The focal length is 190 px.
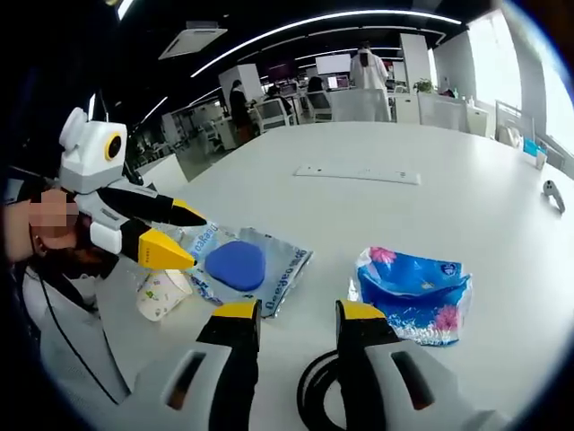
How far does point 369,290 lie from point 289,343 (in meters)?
0.102

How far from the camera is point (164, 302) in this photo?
19.2 cm

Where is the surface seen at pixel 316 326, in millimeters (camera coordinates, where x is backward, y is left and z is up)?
(-178, -22, -115)

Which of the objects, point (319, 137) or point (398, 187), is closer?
point (398, 187)

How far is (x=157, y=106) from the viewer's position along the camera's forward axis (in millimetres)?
3601

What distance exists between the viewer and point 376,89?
1122 mm

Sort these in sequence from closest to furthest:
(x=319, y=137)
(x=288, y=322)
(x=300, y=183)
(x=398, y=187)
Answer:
(x=288, y=322) → (x=398, y=187) → (x=300, y=183) → (x=319, y=137)

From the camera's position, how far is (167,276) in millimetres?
198

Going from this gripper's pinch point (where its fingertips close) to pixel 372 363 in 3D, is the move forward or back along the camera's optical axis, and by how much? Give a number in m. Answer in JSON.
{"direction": "back", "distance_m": 0.085}

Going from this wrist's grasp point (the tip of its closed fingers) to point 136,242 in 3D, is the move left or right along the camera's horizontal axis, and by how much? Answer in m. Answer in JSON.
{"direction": "left", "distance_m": 0.129}

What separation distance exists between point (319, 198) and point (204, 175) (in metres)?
0.518

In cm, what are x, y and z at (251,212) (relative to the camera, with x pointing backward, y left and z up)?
(-37.7, 8.9, 1.4)

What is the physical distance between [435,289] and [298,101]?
3.984m

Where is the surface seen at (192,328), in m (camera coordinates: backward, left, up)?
(-0.195, 0.138, -0.146)

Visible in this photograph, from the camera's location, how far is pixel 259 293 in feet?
0.721

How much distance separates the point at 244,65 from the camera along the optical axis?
4.006 m

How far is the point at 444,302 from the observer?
0.463 ft

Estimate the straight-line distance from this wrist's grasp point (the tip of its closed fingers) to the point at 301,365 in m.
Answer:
0.092

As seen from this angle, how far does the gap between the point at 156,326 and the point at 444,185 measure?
594mm

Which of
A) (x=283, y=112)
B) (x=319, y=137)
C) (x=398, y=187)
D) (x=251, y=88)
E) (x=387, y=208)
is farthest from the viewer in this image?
(x=251, y=88)

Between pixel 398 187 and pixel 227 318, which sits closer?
pixel 227 318

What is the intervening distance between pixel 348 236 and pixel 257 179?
32.3cm

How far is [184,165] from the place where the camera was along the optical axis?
3831 mm

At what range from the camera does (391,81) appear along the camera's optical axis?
3.592 meters

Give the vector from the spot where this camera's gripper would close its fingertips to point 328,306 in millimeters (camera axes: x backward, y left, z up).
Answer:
(-66, -26, -43)

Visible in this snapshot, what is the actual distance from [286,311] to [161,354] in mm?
197

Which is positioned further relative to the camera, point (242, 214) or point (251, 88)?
point (251, 88)
